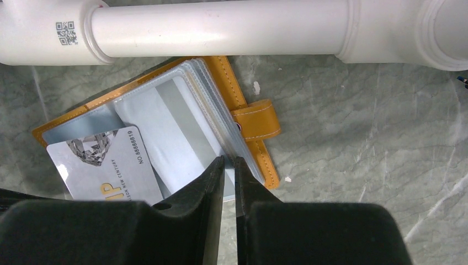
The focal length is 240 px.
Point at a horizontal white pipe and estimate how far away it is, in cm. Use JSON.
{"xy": [299, 27], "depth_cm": 10.5}
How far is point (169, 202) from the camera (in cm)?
7.8
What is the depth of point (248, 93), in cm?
14.9
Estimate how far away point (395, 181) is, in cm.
15.7
